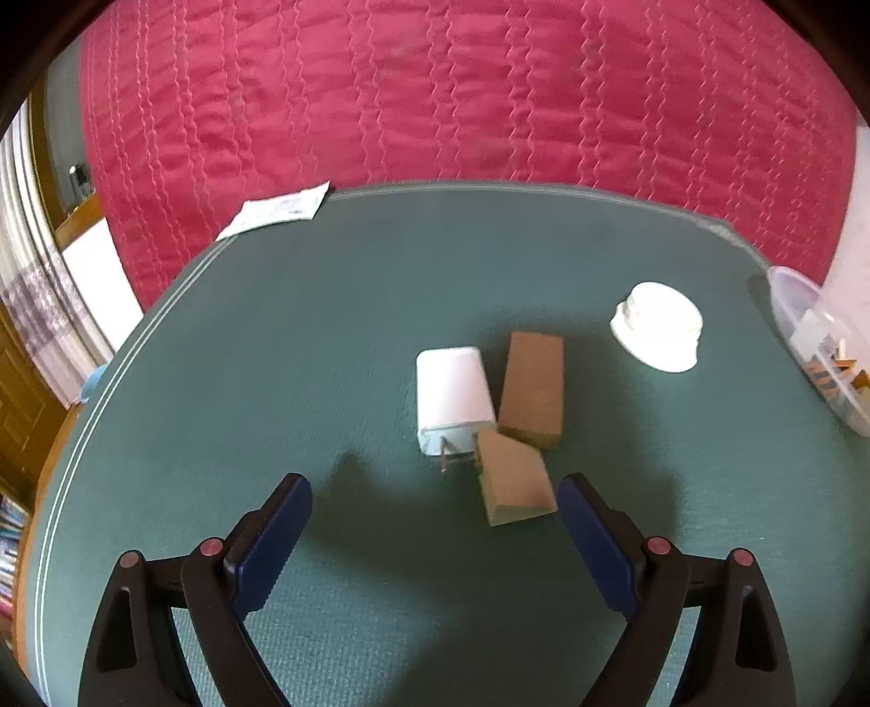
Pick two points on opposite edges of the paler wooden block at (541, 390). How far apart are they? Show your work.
True size ≈ 2.7 cm
Edge pixels: (503, 385), (563, 394)
Apparent size = √((563 − 503)² + (394 − 385)²) = 61 px
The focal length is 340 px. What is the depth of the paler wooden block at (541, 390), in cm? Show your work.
Depth = focal length × true size / apparent size = 340 × 2.7 / 61 = 15.0 cm
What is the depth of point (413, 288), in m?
0.223
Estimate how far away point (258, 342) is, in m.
0.197
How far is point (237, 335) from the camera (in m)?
0.204
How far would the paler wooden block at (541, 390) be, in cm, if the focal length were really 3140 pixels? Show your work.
Depth = focal length × true size / apparent size = 3140 × 2.7 / 61 = 139.0 cm
